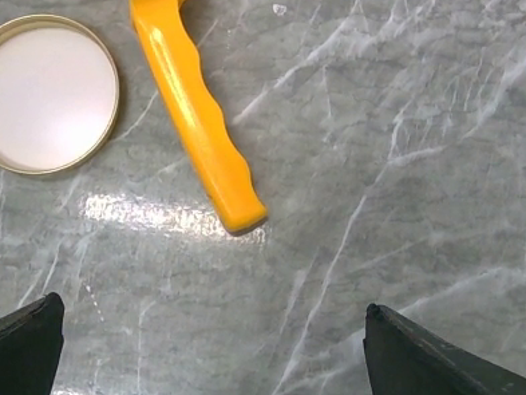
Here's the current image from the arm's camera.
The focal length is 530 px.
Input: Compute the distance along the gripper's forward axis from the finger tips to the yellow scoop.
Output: The fingertips would come level with the yellow scoop after a forward move of 0.140 m.
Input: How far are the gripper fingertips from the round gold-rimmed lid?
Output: The Euclidean distance from the gripper fingertips to the round gold-rimmed lid is 0.194 m.
